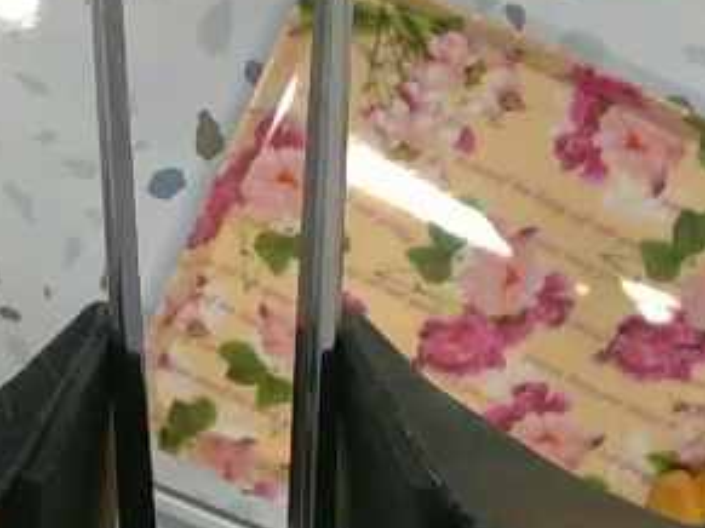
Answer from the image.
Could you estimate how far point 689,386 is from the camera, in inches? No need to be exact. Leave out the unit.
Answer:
15
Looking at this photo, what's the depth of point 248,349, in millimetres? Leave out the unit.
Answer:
392
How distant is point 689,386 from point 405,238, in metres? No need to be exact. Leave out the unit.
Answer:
0.12
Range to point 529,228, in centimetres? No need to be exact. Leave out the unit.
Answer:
37
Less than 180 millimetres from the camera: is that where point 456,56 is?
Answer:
No
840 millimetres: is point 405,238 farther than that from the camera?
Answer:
No
